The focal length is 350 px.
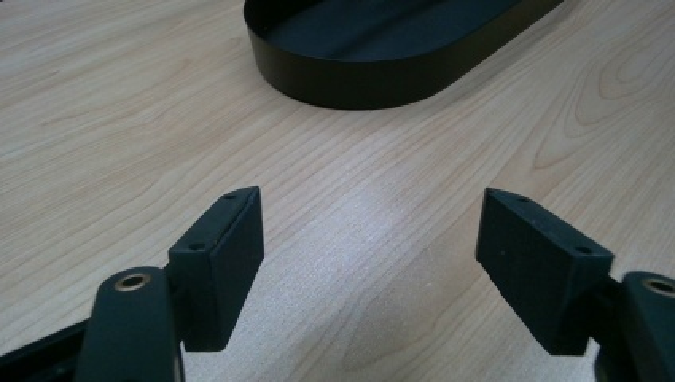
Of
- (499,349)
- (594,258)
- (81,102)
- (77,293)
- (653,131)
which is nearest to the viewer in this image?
(594,258)

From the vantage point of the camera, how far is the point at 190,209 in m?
0.163

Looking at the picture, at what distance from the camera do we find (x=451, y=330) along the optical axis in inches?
4.79

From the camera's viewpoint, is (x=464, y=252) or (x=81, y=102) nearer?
(x=464, y=252)

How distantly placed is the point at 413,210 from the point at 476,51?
0.119 metres

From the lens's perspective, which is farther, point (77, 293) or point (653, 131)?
point (653, 131)

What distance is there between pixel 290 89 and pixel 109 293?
166mm

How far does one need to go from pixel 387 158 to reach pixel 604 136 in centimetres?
11.2

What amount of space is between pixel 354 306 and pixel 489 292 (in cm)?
5.1

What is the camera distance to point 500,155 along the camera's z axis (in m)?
0.172

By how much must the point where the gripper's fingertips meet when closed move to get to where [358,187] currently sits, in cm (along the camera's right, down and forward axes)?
(0.0, -0.8, 5.2)

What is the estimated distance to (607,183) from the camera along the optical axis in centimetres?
15.7

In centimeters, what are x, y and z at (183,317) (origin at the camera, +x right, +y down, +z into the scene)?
(-3.0, 2.5, 6.8)

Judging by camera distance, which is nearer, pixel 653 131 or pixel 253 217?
pixel 253 217

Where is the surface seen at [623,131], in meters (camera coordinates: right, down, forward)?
(0.149, -0.031, 0.177)

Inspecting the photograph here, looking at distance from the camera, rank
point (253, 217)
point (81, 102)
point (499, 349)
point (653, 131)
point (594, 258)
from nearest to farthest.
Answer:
point (594, 258) → point (253, 217) → point (499, 349) → point (653, 131) → point (81, 102)

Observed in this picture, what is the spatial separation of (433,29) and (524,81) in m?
0.078

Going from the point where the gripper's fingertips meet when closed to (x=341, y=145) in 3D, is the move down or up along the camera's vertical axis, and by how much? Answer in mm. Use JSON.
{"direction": "up", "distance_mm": 30}

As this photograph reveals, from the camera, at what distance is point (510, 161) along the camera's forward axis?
0.169 metres

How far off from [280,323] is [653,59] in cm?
26.9

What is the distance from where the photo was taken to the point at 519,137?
17.9 cm

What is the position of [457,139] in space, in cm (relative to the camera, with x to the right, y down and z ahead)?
(6.4, -2.7, 18.1)

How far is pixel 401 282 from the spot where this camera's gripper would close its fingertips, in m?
0.039

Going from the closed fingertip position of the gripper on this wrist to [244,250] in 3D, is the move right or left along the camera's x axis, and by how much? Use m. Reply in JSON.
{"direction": "left", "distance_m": 0.033}

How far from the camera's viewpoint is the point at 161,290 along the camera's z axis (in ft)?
0.201

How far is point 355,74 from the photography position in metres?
0.181

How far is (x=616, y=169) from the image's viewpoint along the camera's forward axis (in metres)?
0.162
